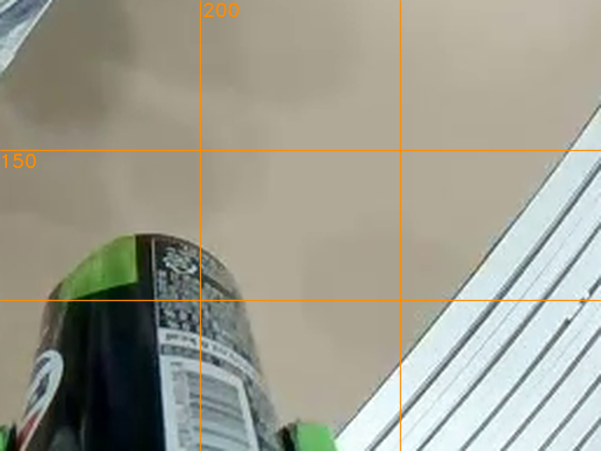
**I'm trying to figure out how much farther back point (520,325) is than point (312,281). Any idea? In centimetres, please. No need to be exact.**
20 cm

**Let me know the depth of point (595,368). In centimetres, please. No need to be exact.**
59 cm

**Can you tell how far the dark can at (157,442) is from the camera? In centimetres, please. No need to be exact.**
12 cm

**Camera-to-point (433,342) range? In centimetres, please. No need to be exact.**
54 cm

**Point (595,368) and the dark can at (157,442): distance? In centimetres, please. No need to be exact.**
53 cm

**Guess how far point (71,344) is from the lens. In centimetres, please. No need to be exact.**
15 cm

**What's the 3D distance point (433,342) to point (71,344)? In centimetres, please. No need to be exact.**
41 cm

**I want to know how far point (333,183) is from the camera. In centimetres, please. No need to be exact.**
35 cm

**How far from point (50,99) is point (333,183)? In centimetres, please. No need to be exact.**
12 cm

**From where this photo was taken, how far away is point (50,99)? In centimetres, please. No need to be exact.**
31 cm

